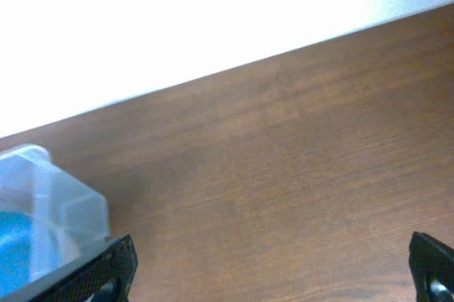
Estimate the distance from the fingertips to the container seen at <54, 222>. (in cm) It measures 31 centimetres.
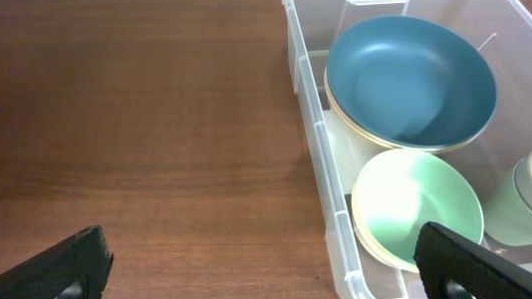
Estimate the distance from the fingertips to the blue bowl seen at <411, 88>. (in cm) It measures 41 centimetres.
